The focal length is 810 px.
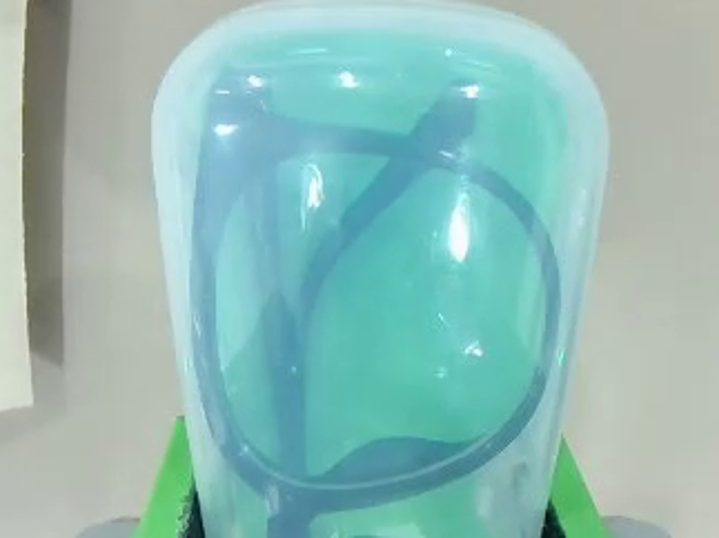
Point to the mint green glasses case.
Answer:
(383,354)

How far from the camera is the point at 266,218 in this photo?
0.102m

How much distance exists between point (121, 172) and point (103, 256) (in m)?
0.036

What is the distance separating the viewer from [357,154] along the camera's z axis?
0.099 metres

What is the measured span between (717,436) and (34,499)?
1.027 ft

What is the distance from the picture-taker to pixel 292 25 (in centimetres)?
9.9

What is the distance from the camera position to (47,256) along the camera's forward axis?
0.307 meters

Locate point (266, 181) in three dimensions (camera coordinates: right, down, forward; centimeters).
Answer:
(-1.2, -1.1, 10.1)

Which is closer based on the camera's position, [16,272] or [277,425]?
[277,425]

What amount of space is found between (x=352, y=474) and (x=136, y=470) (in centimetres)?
25.7

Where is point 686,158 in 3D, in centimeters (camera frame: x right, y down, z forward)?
(11.7, -4.0, 27.1)

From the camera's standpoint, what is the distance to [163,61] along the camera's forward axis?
0.276 m

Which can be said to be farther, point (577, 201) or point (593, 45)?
point (593, 45)

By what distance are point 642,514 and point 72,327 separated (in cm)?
25.7

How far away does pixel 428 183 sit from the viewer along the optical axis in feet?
0.326

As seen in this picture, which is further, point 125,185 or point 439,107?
point 125,185

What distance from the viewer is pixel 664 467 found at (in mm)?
318

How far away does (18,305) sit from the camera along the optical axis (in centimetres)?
28.7
